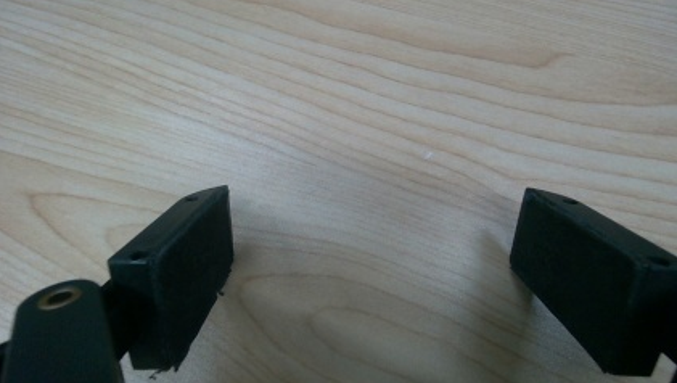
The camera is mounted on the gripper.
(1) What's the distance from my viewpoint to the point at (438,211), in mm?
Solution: 109 mm
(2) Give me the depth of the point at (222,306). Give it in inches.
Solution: 3.8 in
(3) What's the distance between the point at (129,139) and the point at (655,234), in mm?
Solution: 173 mm
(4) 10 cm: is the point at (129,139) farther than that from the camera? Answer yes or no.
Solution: yes
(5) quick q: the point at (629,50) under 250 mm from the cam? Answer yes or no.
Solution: yes
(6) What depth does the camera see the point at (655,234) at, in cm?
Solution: 10.5 cm
